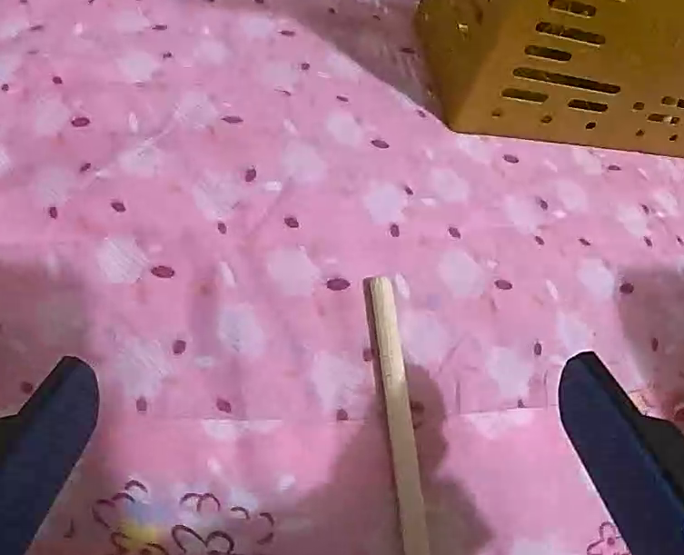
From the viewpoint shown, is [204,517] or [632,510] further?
[204,517]

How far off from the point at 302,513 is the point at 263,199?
0.303 ft

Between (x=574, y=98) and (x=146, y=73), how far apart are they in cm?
16.1

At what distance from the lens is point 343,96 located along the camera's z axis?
0.654 feet

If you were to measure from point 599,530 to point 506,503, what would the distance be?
0.032m

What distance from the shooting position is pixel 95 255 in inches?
5.81

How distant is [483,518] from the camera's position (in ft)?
0.443

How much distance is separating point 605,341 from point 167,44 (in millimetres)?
190

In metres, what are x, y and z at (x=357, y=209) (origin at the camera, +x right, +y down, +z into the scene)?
(0.005, -0.021, 0.174)

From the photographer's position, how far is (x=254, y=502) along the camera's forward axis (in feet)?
0.415

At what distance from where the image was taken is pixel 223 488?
0.127 metres

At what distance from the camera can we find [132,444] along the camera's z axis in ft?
0.415

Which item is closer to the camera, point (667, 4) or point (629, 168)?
point (667, 4)

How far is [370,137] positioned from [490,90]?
4.7 centimetres

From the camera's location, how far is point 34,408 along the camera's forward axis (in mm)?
86

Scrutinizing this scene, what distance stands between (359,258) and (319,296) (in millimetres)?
18

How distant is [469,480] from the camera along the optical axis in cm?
14.0

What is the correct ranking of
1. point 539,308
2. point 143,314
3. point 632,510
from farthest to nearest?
1. point 539,308
2. point 143,314
3. point 632,510

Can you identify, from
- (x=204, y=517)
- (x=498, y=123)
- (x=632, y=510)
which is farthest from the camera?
(x=498, y=123)

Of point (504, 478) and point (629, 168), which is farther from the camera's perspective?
point (629, 168)

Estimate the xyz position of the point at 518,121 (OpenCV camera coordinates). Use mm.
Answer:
(68, -59, 202)

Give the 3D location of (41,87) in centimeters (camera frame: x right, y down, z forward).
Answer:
(-10.8, -6.5, 17.2)

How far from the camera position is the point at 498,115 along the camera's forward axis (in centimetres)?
20.1
